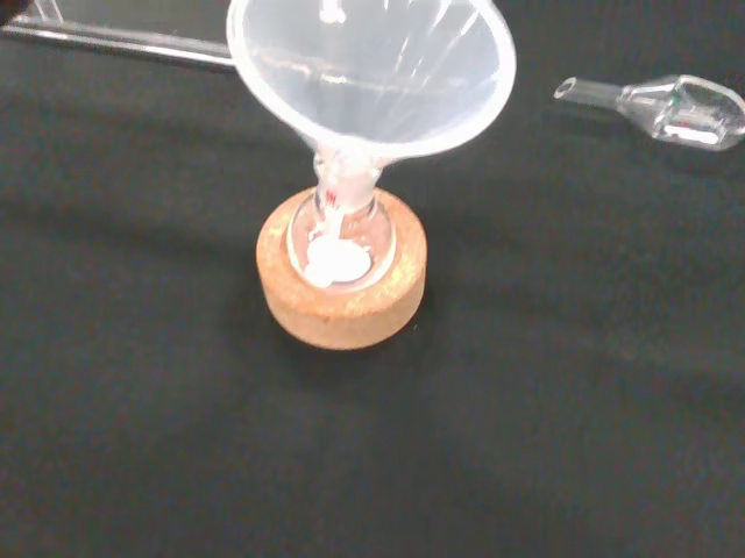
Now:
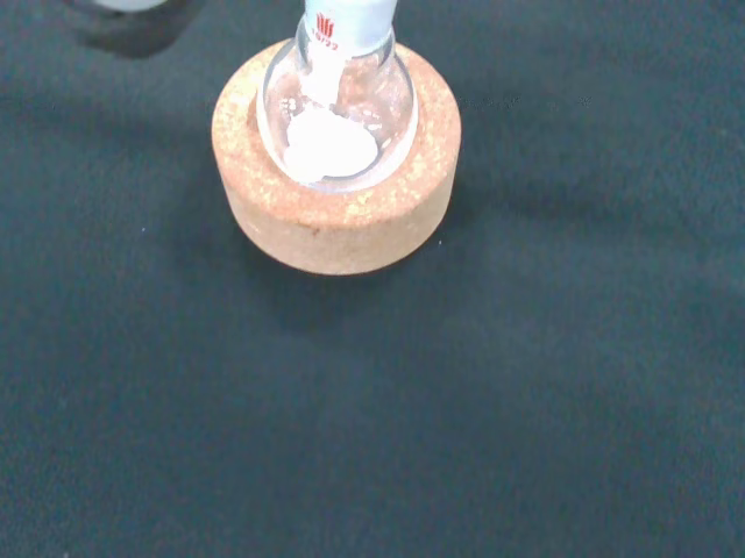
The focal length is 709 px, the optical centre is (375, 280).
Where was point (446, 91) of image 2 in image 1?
[416, 223]
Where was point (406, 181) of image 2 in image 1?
[388, 286]
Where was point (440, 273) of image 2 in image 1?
[414, 349]
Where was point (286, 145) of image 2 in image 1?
[307, 263]
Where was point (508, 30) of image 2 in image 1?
[467, 173]
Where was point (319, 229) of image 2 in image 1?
[328, 318]
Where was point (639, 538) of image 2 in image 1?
[548, 534]
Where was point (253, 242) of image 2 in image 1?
[283, 327]
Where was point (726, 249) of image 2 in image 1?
[620, 332]
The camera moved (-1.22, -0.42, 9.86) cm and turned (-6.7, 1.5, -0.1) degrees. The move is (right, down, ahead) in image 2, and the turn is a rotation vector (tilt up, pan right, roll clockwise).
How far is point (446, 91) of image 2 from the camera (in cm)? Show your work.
Match in image 1: (416, 223)
Lens distortion: small
Corrected for the turn = (416, 223) rotated by (6.7, -1.5, 0.1) degrees = (398, 139)
Disparity in x = 398 - 446 = -48 px
Pixels from centre = 398 - 375 = 23 px
Depth = (focal length * move right - pixels from centre * move ahead) / disparity = (709 * (-1.22) - 23 * 9.86) / (-48) = (-864.98 - 226.78) / (-48) = -1091.76 / (-48) = 22.7 cm
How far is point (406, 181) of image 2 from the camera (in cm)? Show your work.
Match in image 1: (388, 286)
Lens distortion: small
Corrected for the turn = (388, 286) rotated by (6.7, -1.5, 0.1) degrees = (369, 203)
Disparity in x = 369 - 406 = -37 px
Pixels from centre = 369 - 375 = -6 px
Depth = (focal length * move right - pixels from centre * move ahead) / disparity = (709 * (-1.22) - (-6) * 9.86) / (-37) = (-864.98 - (-59.16)) / (-37) = -805.82 / (-37) = 21.8 cm
